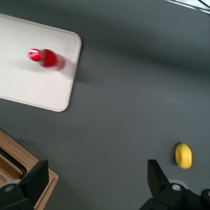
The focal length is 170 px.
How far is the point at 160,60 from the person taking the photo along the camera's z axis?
56.5cm

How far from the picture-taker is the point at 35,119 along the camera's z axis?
59.2 centimetres

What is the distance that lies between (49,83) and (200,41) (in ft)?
1.726

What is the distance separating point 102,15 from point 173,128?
17.98 inches

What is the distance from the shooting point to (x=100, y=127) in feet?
1.959

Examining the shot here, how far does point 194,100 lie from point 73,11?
506 mm

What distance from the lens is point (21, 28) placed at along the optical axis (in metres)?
0.545

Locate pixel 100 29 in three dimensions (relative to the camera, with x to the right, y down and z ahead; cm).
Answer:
(-1.3, -24.6, 54.8)

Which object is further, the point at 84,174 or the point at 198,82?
the point at 84,174

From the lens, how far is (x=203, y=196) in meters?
0.088

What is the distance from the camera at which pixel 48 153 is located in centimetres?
61.0

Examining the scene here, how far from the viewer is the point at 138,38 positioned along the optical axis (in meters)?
0.553

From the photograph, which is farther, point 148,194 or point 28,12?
point 148,194

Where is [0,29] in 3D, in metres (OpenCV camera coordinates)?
(-0.339, -0.245, 0.545)

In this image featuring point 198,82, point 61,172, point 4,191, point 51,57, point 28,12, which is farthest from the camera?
point 61,172

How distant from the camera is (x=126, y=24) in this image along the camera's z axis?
54.6cm

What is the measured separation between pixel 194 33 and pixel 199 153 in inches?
16.78
